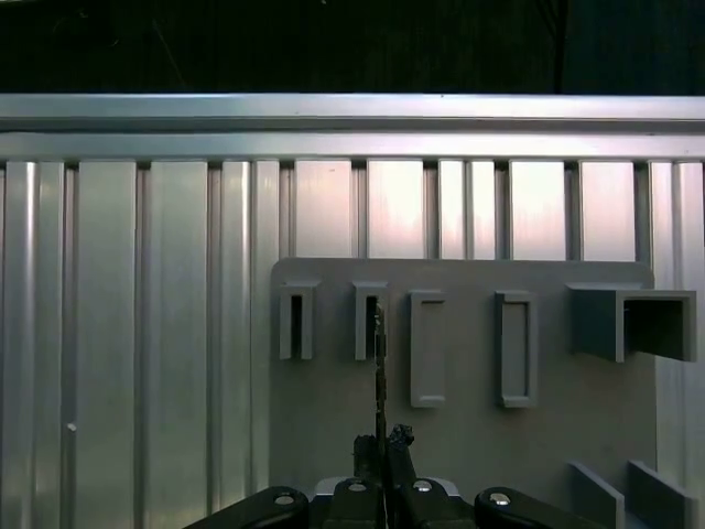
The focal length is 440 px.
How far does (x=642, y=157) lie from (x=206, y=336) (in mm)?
262

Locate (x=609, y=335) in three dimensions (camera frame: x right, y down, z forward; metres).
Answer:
(0.119, 0.030, 0.199)

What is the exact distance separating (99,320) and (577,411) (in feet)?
0.860

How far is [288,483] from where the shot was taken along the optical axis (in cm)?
22.9

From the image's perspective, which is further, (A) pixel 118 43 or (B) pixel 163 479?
(A) pixel 118 43

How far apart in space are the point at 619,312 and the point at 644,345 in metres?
0.045

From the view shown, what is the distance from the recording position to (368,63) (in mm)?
1051

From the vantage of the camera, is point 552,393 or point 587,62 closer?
point 552,393

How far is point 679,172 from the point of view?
9.59 inches

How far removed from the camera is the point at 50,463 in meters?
0.233

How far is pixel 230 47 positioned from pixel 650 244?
105.9 centimetres

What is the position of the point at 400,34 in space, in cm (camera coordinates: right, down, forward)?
(12.0, -57.5, 105.8)

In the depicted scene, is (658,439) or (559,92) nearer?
(658,439)

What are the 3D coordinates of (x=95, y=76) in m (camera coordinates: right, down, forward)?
(-0.611, -0.463, 1.032)

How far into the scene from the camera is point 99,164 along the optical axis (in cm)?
23.7

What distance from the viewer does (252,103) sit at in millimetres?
239

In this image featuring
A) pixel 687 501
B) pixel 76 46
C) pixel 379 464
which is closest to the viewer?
pixel 379 464

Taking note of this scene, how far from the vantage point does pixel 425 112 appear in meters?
0.239

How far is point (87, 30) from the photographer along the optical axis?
1.032m

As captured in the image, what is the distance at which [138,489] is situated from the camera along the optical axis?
0.234 metres

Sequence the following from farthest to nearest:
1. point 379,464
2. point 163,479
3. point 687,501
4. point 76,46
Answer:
point 76,46 > point 163,479 > point 687,501 > point 379,464

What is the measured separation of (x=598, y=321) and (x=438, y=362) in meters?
0.079

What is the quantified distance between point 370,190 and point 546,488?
18.6cm
